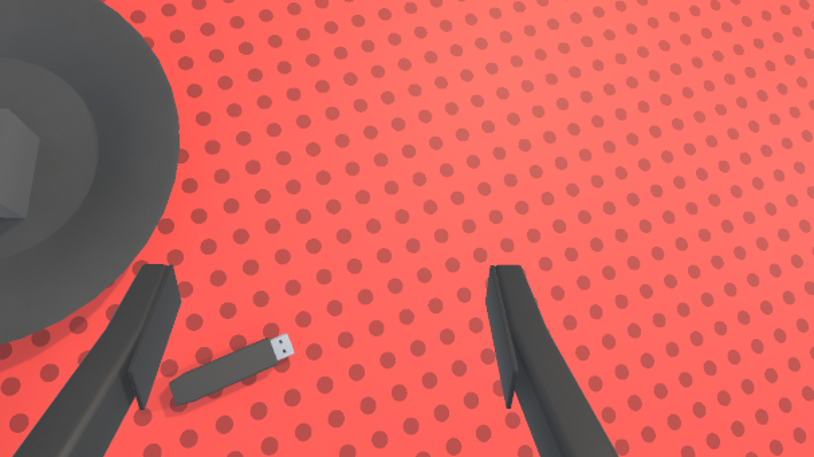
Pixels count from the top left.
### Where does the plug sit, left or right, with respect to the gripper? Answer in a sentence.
I'm going with left.

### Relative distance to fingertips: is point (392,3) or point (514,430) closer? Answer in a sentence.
Point (514,430) sits closer.

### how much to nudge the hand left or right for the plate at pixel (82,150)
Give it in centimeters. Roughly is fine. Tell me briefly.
Roughly 10 cm to the left.

